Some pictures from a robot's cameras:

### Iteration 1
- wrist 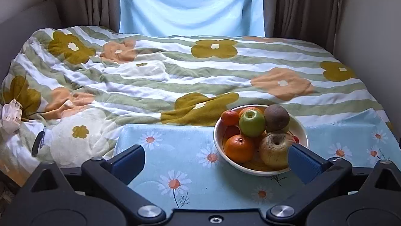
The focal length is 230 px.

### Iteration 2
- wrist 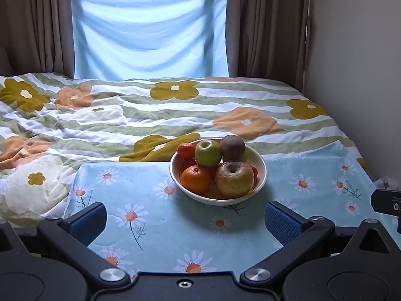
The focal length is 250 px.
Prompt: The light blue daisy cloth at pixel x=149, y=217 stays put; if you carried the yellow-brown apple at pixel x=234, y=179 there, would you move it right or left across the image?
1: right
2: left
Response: 2

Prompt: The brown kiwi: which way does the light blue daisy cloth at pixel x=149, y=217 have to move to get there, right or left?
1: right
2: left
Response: 1

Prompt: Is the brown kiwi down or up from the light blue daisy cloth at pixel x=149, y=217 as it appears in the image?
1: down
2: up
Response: 2

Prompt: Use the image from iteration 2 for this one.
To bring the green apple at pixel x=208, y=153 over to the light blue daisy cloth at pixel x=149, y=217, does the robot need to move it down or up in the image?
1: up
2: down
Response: 2

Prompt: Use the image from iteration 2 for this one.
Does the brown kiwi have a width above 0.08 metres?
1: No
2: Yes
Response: 1

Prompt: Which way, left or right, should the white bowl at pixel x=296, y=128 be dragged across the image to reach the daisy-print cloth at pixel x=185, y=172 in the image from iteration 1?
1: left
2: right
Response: 1

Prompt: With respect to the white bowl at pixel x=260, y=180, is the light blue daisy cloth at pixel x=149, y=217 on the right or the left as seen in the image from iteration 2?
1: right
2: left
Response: 2

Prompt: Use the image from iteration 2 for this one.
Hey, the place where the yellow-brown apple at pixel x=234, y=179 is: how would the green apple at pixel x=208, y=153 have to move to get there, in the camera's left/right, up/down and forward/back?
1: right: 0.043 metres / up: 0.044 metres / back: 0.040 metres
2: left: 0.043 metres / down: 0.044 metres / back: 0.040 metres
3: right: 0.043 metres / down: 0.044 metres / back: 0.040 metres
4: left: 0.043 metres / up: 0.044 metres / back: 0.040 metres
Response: 3

